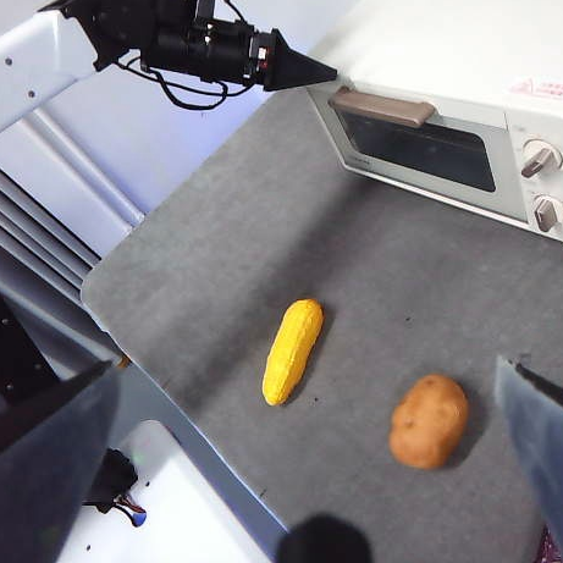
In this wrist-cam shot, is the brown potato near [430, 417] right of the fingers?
Yes.
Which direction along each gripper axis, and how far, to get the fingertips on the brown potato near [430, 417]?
Right 105 millimeters, down 236 millimeters and forward 303 millimeters.
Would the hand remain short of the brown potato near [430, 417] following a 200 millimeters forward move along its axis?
Yes.
